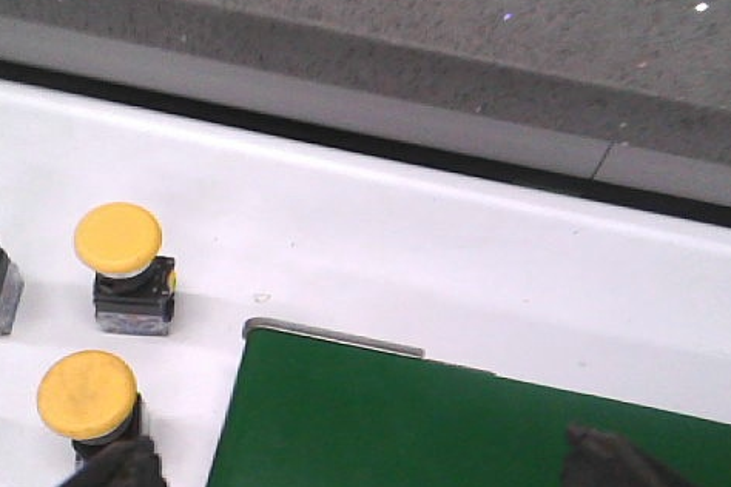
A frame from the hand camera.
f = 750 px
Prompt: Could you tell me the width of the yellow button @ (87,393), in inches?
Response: 1.5 inches.

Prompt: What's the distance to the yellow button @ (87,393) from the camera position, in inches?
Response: 12.0 inches.

